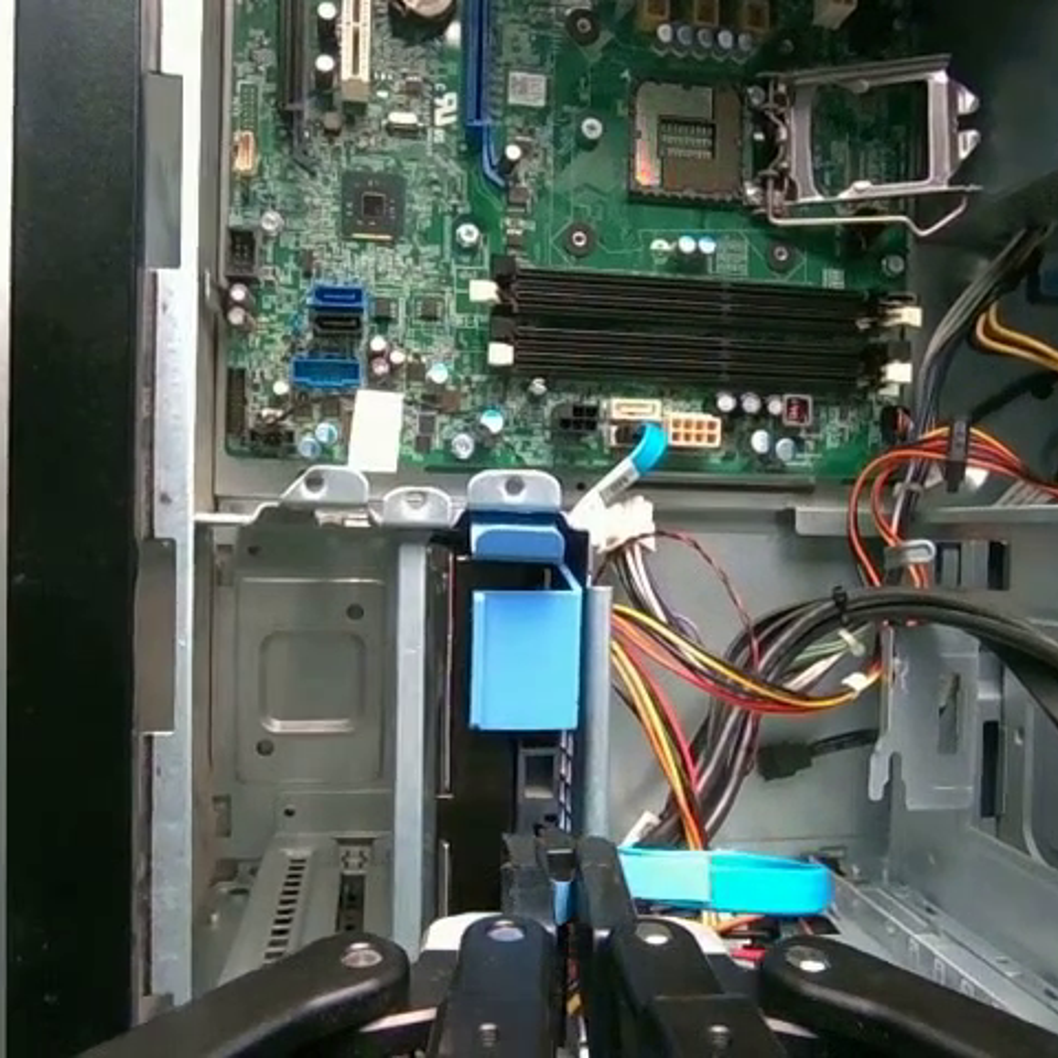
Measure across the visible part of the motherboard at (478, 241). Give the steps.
Actual size ≈ 24.7 cm
Opposite edges: (223, 241), (907, 241)
Apparent size = 907 - 223 = 684 px
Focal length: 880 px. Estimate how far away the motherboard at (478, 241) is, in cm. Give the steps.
Distance = focal length × actual size / apparent size = 880 × 24.7 / 684 = 31.8 cm
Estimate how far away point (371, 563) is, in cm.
31.6
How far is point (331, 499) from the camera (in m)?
0.159
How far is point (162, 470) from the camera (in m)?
0.145
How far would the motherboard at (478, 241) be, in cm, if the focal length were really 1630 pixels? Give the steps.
Distance = focal length × actual size / apparent size = 1630 × 24.7 / 684 = 58.9 cm
